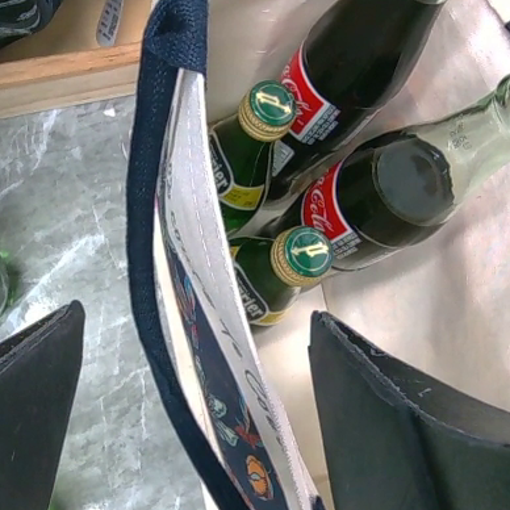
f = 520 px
What's the z-distance of the bag near <483, 288> from the camera (cm)? Reply in plain English.
Its depth is about 28.4 centimeters.

Which is closer to your fingertips, the cola bottle near <356, 58> or the green Perrier bottle near <278, 266>? Reply in plain English.
Go with the green Perrier bottle.

If the gripper were to line up with the bag near <483, 288>, would it shift left or right? Reply in plain English.
It's right for the bag near <483, 288>.

